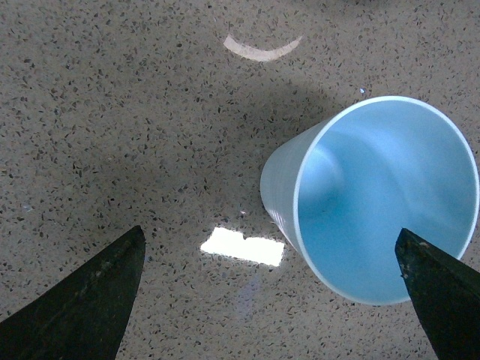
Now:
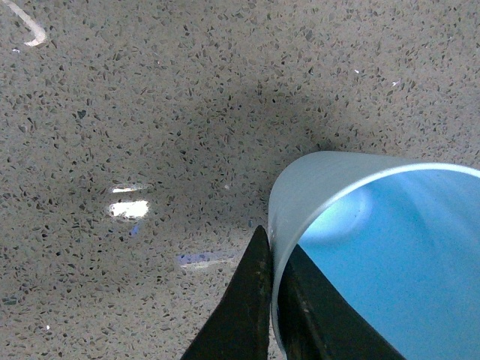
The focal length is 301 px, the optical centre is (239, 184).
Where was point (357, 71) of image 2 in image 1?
out of view
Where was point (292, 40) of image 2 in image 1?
out of view
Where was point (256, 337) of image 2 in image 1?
on the gripper
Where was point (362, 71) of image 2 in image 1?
out of view
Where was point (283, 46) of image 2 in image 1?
out of view
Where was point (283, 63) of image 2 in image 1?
out of view
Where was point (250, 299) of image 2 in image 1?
on the gripper
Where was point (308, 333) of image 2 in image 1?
on the gripper
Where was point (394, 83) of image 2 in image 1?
out of view
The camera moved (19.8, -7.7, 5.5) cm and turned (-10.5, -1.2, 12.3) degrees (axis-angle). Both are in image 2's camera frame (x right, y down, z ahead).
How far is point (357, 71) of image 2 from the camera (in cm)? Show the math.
Match in image 1: out of view, so can't triangulate
Depth ≈ 15.8 cm
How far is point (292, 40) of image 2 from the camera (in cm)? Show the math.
Match in image 1: out of view, so can't triangulate
Depth ≈ 14.9 cm
